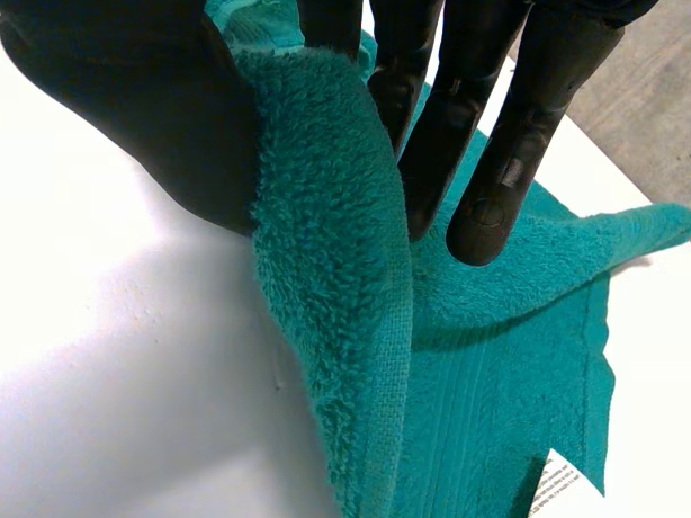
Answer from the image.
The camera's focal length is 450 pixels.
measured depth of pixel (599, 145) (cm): 62.0
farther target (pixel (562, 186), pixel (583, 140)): pixel (583, 140)
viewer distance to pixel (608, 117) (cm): 60.8
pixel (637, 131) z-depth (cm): 58.7
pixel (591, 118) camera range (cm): 62.3
